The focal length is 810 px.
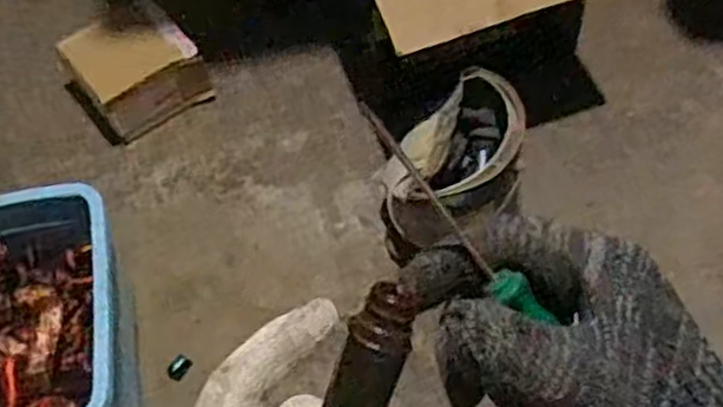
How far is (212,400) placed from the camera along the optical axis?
0.279m

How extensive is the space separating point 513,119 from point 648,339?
0.600 meters

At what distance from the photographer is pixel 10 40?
45.57 inches

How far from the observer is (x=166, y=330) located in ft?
3.022

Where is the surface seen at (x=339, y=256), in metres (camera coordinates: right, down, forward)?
(-0.025, 0.063, 0.951)

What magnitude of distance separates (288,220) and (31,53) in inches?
17.54

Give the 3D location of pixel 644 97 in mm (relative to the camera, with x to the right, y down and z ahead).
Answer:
(347, -130, 971)

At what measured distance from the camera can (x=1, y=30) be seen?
3.859 ft

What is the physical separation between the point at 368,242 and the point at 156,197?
266 mm

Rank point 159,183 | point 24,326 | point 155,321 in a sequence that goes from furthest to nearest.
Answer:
point 159,183
point 155,321
point 24,326

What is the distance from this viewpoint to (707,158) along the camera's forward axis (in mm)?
922

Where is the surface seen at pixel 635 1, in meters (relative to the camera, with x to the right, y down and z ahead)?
(0.346, -0.254, 1.007)

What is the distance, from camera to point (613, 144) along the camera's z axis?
3.161 ft

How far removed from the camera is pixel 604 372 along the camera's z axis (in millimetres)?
244

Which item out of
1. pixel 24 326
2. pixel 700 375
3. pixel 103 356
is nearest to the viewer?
pixel 700 375

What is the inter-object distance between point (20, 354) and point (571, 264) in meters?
0.685

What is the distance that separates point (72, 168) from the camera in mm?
1053

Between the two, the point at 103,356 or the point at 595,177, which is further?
the point at 595,177

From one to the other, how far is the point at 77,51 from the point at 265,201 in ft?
0.950

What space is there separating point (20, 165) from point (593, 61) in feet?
2.429

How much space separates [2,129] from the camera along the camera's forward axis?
110.4 centimetres

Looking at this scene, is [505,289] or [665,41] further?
[665,41]

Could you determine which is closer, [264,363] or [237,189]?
[264,363]
